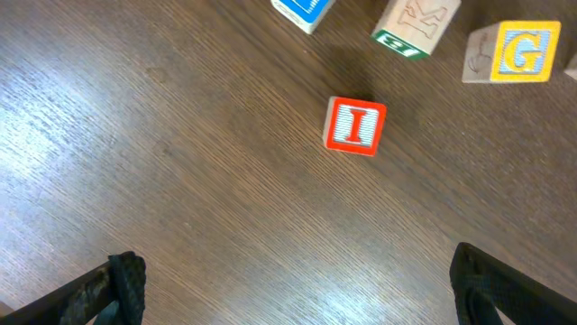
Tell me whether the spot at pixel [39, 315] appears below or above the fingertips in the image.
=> below
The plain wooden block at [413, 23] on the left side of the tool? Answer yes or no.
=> no
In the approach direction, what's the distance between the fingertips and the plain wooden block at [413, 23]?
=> roughly 10.0 cm
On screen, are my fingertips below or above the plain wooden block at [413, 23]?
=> below
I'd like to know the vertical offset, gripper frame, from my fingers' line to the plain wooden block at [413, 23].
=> up by 7.1 cm
